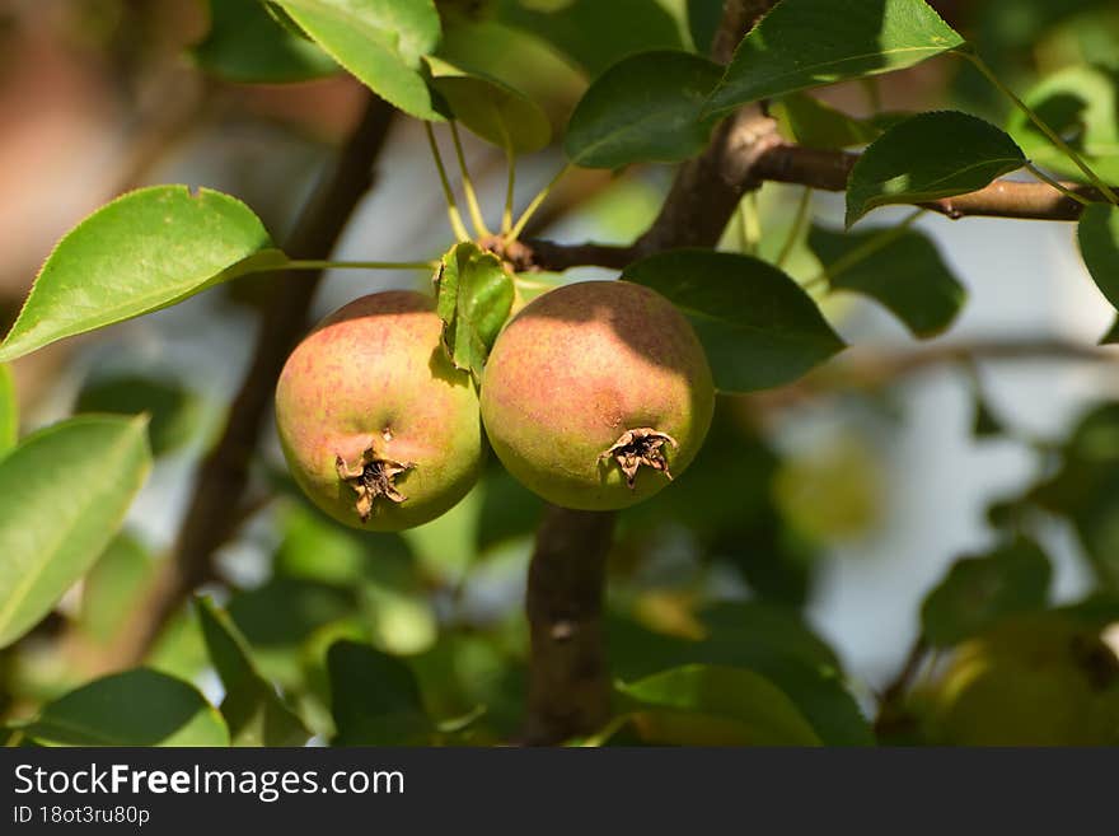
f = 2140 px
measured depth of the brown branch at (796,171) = 398 mm
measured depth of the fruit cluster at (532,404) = 364 mm
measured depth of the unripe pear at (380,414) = 375 mm
